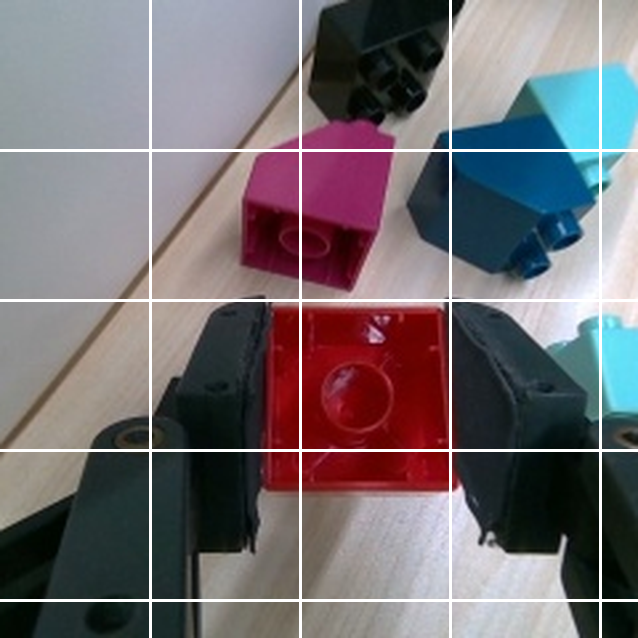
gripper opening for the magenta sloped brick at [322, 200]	3.2cm
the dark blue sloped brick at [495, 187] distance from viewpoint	14.0cm
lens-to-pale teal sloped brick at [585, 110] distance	15.4cm
